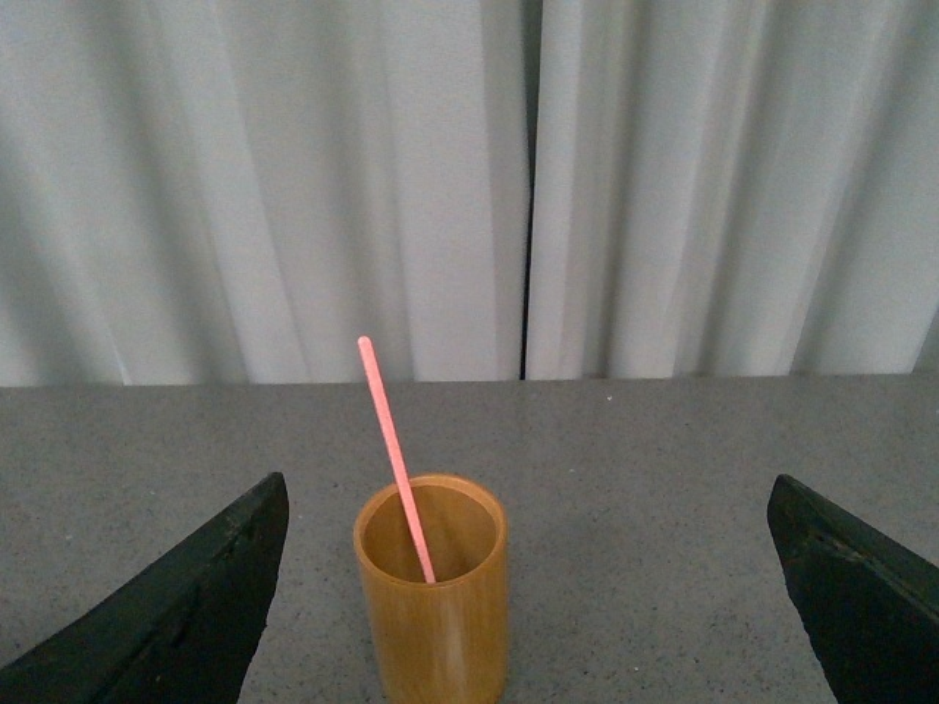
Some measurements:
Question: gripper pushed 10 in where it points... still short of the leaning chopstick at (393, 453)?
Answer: Nope

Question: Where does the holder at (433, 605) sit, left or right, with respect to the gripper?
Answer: Left

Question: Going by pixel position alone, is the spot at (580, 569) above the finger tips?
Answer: Nope

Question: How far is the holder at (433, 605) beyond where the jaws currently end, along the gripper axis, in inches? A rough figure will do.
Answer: Around 4 in

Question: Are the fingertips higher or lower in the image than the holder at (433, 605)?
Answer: Higher

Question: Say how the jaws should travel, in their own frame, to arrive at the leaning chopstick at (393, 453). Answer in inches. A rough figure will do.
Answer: Left: 2 in, down: 5 in, forward: 7 in

